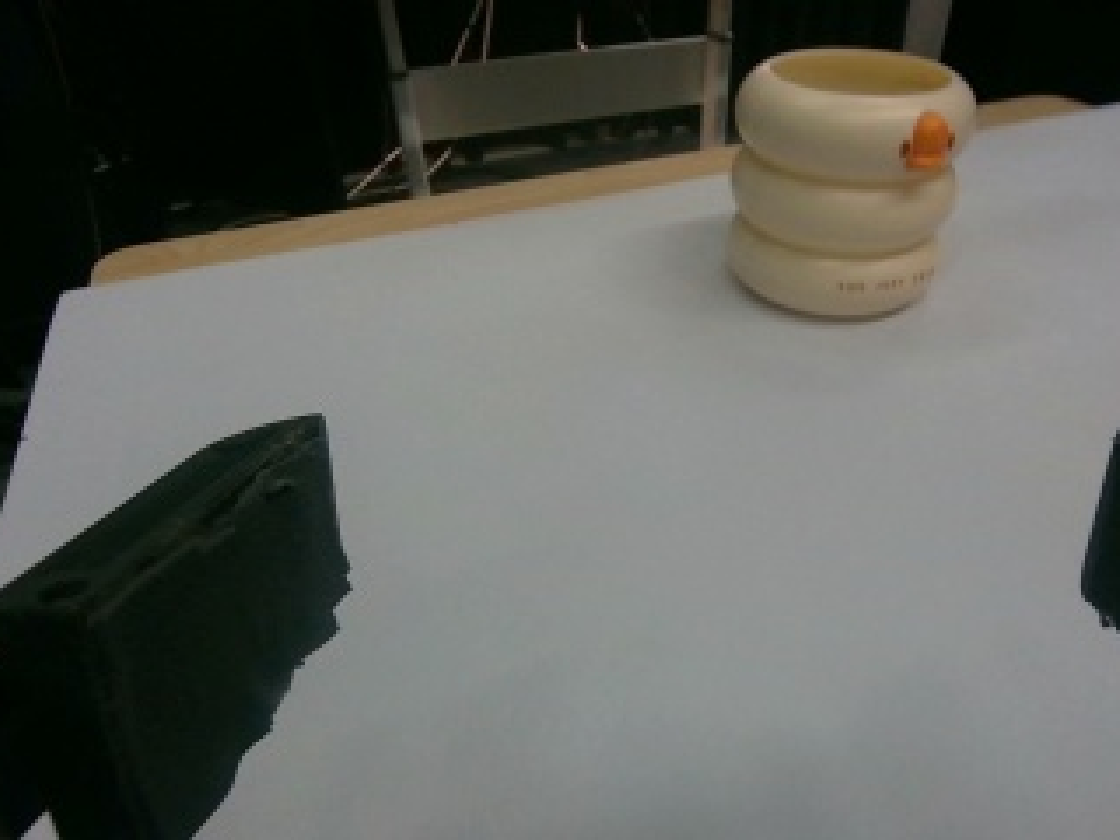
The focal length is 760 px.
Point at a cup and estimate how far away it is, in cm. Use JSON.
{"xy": [855, 117], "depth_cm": 29.8}
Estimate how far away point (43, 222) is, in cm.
113.7
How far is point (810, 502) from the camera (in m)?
0.262
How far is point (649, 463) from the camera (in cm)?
27.7
